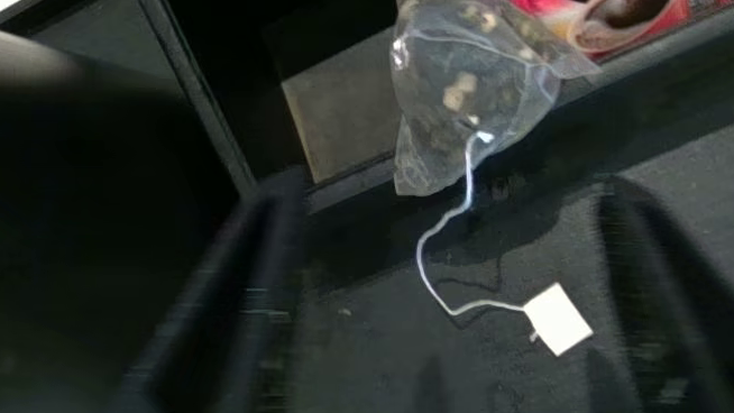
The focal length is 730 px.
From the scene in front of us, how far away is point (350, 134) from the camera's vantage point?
26.6cm

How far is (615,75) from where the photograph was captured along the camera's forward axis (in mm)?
190

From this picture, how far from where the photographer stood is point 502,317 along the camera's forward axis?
0.259 metres

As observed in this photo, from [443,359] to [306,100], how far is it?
4.20 inches

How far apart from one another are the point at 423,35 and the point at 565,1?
0.228 ft

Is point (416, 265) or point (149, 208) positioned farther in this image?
point (416, 265)

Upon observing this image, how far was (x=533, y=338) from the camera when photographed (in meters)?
0.254

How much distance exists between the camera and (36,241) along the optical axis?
0.165 metres

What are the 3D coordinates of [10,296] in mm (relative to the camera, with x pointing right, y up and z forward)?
(-74, -19, 155)

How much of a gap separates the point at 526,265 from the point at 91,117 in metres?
0.149

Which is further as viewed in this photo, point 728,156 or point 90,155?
point 728,156

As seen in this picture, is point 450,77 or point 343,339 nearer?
point 450,77

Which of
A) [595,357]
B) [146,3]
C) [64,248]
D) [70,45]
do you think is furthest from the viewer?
[70,45]

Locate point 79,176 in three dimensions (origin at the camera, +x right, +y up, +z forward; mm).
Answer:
(-70, 7, 184)

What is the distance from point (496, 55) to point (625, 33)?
0.076m

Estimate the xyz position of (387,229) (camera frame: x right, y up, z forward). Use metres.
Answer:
(0.009, -0.009, 0.270)

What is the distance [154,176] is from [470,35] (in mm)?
103

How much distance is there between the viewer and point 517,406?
0.258 m

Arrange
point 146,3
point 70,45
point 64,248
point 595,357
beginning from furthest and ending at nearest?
point 70,45
point 595,357
point 146,3
point 64,248

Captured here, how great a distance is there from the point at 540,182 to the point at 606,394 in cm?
7.7

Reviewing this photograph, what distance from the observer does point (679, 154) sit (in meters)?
0.243

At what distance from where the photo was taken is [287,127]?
26.2 centimetres

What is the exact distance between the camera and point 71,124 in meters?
0.189
